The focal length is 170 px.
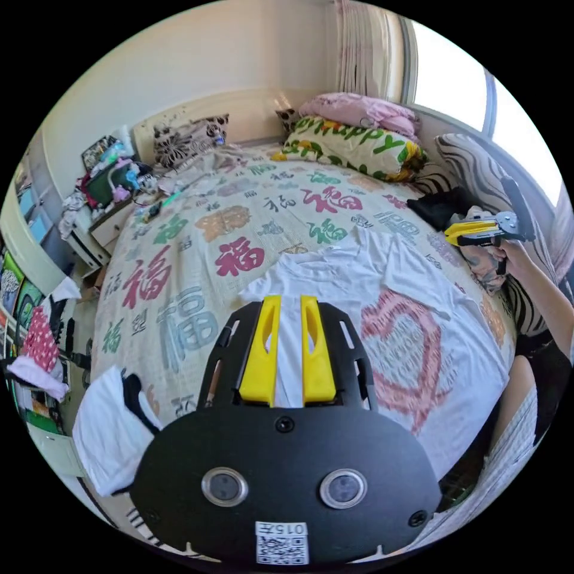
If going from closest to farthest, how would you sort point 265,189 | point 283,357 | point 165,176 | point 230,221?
point 283,357
point 230,221
point 265,189
point 165,176

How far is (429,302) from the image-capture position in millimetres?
287

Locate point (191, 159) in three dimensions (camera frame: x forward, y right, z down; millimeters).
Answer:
(721, -601, -820)

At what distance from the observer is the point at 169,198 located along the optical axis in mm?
617

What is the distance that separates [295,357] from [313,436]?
216 millimetres

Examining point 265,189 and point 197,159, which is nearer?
point 265,189

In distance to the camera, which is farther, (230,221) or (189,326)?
(230,221)

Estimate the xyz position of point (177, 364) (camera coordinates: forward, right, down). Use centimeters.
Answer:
(24.1, -19.7, 12.3)

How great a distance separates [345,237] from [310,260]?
4.80 inches

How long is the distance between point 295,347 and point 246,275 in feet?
0.576

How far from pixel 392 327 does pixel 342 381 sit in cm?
25.9

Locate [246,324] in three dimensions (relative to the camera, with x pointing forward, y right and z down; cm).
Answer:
(9.4, -2.5, 1.7)

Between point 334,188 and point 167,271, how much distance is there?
0.609m

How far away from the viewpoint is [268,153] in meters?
0.836

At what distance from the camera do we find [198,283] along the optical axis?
324 mm

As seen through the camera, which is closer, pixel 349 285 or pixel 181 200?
pixel 349 285

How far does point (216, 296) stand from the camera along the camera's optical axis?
0.311m

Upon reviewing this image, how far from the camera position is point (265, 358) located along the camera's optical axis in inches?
2.97

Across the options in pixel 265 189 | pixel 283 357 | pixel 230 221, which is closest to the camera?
pixel 283 357

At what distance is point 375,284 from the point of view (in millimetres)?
311

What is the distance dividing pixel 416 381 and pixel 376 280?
0.679 ft

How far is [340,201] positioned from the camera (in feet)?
1.570

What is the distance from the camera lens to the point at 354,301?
29.6 centimetres
